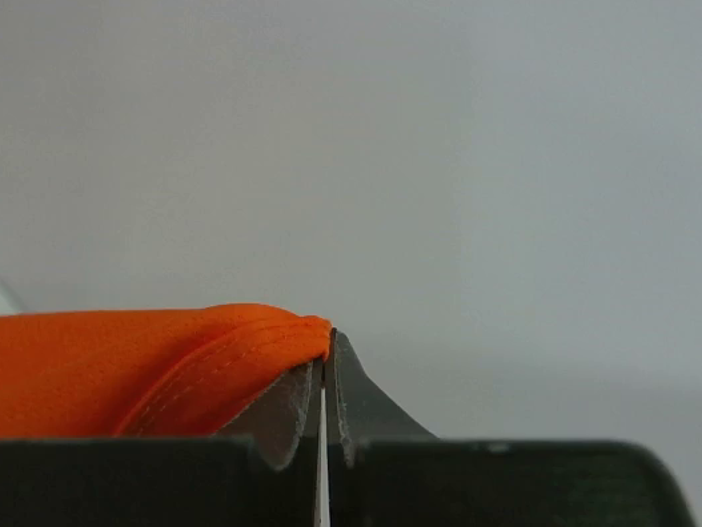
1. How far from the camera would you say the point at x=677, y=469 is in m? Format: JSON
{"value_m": 0.450}
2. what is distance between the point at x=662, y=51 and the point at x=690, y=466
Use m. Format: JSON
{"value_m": 0.341}
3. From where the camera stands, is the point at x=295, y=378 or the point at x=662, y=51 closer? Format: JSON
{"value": "point at x=295, y=378"}
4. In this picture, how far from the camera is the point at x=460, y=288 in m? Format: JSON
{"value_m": 0.417}
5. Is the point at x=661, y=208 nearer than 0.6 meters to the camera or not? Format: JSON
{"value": true}
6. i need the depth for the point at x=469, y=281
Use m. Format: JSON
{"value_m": 0.413}
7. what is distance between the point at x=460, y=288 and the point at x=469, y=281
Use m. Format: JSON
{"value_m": 0.009}
